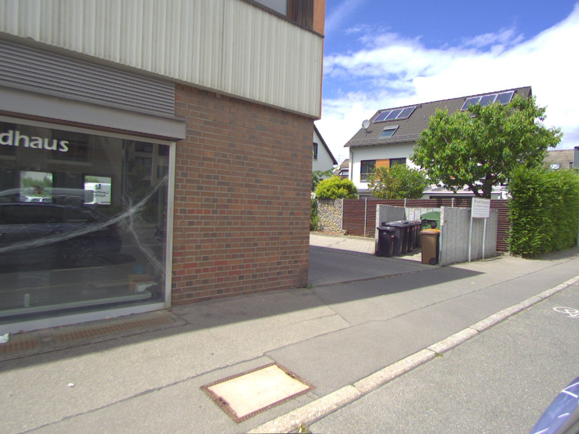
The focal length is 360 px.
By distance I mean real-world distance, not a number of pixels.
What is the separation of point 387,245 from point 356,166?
2007cm

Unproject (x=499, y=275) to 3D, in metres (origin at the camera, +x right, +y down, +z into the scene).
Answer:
(5.13, 1.35, 8.57)

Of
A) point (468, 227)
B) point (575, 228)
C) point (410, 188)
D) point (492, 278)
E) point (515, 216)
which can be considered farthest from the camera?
point (410, 188)

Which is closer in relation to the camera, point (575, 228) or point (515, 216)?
point (515, 216)

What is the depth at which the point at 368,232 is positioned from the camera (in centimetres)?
1748

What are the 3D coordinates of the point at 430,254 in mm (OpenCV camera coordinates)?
(4088, 1003, 10057)

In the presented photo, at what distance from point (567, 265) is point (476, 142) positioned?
5207 millimetres

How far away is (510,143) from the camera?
42.9ft

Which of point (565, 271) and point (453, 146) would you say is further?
point (453, 146)

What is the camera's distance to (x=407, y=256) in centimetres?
1119

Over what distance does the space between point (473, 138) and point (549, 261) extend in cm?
503

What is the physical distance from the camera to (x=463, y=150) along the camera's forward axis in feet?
44.6

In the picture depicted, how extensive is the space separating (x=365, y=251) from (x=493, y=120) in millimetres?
6496

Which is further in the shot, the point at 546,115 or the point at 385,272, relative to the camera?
the point at 546,115

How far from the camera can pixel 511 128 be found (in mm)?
12381

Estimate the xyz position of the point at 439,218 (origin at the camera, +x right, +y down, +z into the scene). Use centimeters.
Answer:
(471, 4, 1095)

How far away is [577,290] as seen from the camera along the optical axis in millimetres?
7390

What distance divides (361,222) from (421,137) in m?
4.70

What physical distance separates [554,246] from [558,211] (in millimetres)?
2325

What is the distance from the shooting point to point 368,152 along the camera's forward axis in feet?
97.8

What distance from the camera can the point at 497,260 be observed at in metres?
11.0

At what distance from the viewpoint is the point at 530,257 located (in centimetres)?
1196

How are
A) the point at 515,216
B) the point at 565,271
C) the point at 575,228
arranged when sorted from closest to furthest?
1. the point at 565,271
2. the point at 515,216
3. the point at 575,228
